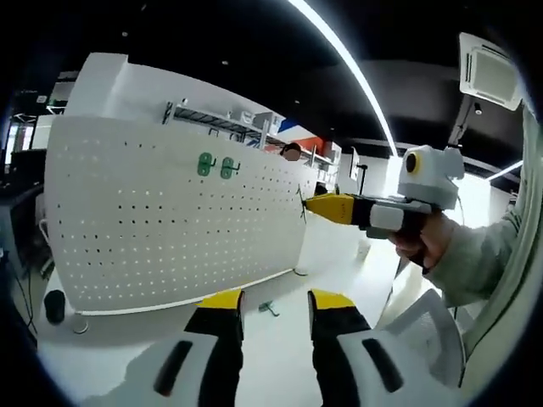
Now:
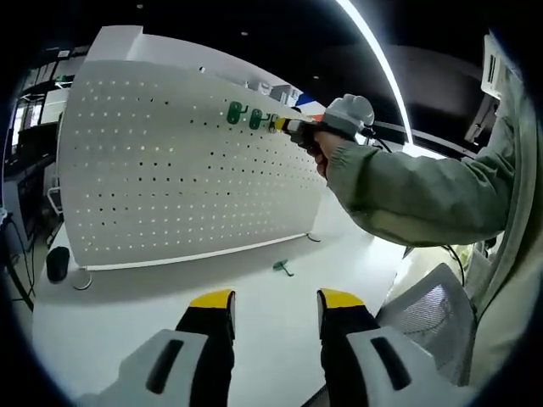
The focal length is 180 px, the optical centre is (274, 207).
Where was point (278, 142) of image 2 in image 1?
[254, 187]
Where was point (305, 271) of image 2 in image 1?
[292, 308]
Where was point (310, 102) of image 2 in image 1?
[292, 126]
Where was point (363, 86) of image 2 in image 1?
[344, 105]
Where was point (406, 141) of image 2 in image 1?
[391, 154]
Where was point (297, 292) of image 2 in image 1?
[283, 330]
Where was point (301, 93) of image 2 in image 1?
[283, 119]
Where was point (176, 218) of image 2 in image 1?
[160, 269]
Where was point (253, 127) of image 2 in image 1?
[226, 176]
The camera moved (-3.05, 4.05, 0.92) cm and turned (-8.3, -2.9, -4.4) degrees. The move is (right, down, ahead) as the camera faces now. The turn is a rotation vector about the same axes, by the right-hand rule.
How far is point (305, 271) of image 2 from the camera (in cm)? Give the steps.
Match in image 1: (292, 308)
Lens distortion: too large to triangulate
Estimated depth ≈ 42.6 cm
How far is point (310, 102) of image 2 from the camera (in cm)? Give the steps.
Match in image 1: (292, 126)
Lens distortion: too large to triangulate
Estimated depth ≈ 380.8 cm
